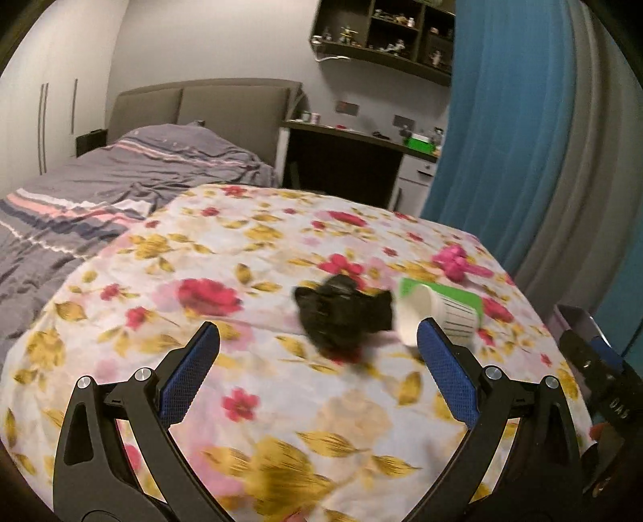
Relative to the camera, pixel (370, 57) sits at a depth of 127.9 cm.
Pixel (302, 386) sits 18.9 cm from the camera.
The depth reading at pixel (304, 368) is 20.5 cm.
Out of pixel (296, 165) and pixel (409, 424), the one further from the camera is pixel (296, 165).
